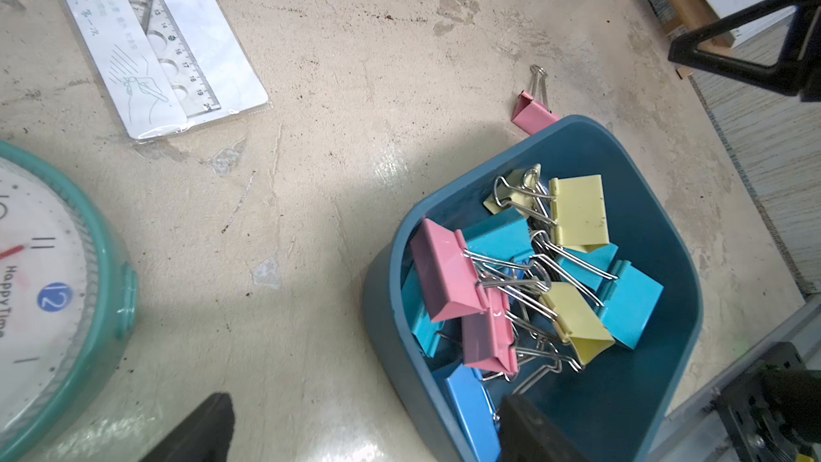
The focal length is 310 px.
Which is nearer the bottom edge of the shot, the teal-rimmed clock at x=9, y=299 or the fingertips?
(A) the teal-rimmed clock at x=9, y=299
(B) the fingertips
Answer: (B)
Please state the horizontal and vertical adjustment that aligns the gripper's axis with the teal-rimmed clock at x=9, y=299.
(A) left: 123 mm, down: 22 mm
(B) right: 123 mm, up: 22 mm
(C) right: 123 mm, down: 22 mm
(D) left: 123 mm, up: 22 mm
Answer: (D)
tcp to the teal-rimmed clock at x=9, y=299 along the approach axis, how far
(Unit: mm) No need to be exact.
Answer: 22 mm.
